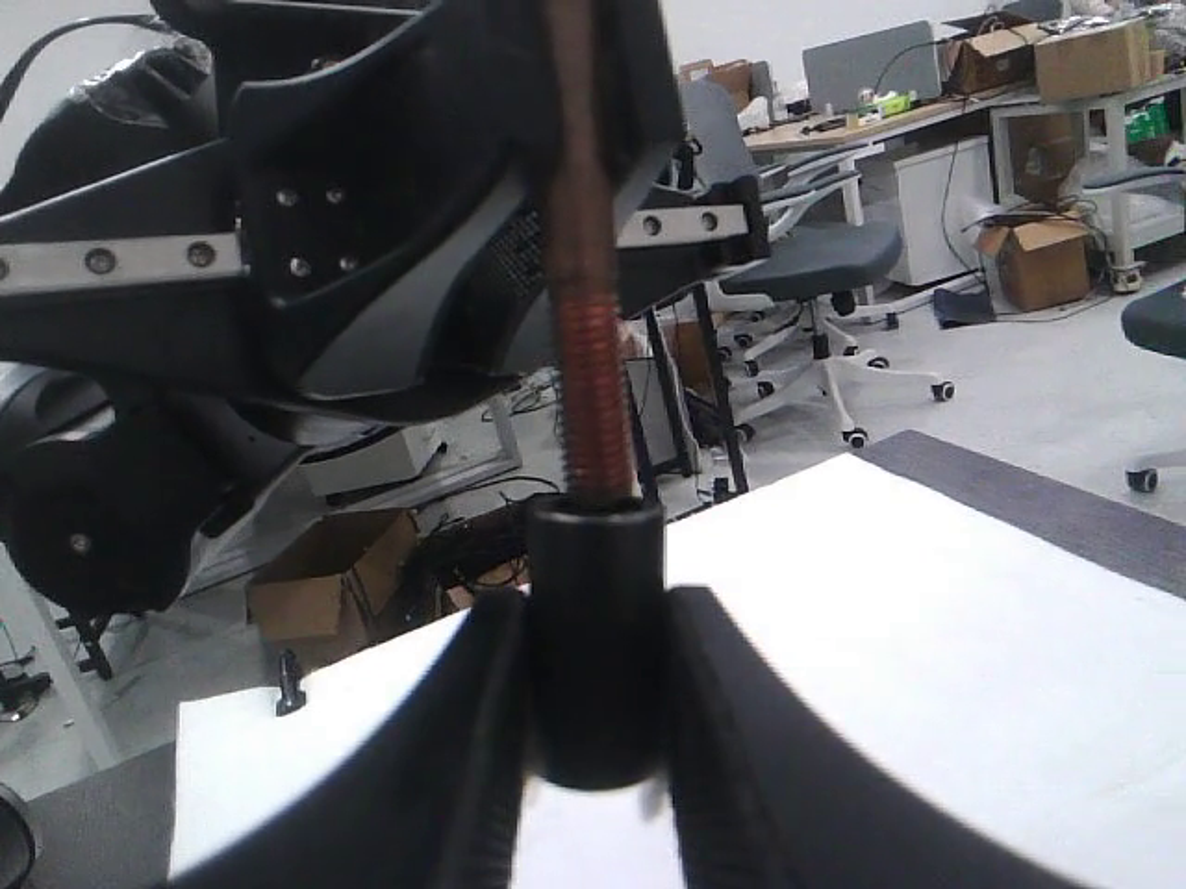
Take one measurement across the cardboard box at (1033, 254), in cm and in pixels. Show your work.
True span ~ 29.4 cm
Edge pixels: (1030, 223), (1039, 308)
Span in pixels = sqrt((1039 - 1030)**2 + (308 - 223)**2) = 85 px
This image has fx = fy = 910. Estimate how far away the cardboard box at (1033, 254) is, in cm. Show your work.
Depth = focal length * true span / span in pixels = 910 * 29.4 / 85 = 314.8 cm
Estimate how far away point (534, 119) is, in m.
0.109
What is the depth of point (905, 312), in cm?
351.9
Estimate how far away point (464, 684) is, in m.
0.090
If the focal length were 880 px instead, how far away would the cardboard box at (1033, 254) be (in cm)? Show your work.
Depth = focal length * true span / span in pixels = 880 * 29.4 / 85 = 304.4 cm
